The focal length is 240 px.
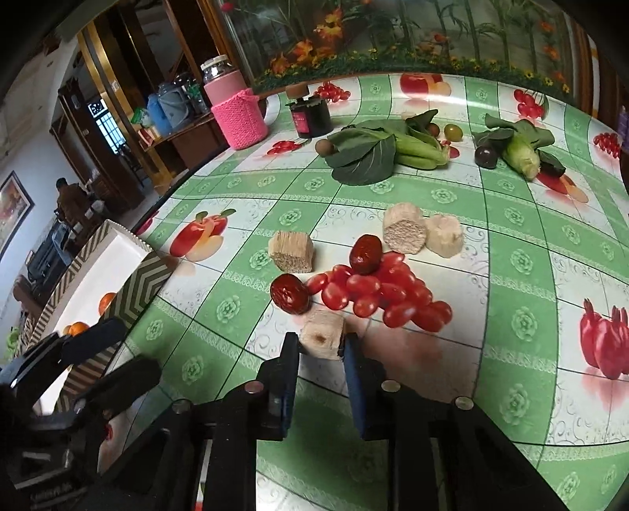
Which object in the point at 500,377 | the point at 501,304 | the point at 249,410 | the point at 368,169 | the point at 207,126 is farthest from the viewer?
the point at 207,126

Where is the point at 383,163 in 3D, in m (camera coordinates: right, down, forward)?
(0.064, -0.110, 0.204)

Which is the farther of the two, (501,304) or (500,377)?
(501,304)

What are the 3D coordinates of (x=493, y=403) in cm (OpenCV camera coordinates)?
(9.1, 6.4, 8.8)

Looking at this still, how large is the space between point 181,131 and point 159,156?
23.08 inches

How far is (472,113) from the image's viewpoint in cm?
26.3

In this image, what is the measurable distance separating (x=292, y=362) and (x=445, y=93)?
45.1 centimetres

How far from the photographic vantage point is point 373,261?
148mm

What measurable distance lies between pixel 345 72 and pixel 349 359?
122.4 centimetres

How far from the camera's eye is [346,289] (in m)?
0.15

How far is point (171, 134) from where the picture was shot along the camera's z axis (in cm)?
117.4

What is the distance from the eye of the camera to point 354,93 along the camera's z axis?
35.5cm

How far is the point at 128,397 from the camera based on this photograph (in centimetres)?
7.6

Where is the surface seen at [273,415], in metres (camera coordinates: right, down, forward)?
(-0.014, 0.044, 0.069)

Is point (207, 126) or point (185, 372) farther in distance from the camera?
point (207, 126)

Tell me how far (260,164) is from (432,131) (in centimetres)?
23.6

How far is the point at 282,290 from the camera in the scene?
145mm

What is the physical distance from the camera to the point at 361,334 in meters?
0.13

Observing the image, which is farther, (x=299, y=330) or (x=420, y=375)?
(x=299, y=330)

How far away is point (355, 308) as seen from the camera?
0.14m

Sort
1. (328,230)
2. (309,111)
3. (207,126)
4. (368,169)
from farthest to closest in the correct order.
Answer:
(207,126) > (309,111) > (368,169) > (328,230)

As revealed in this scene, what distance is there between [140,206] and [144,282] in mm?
3552

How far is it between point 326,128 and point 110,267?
37.9cm
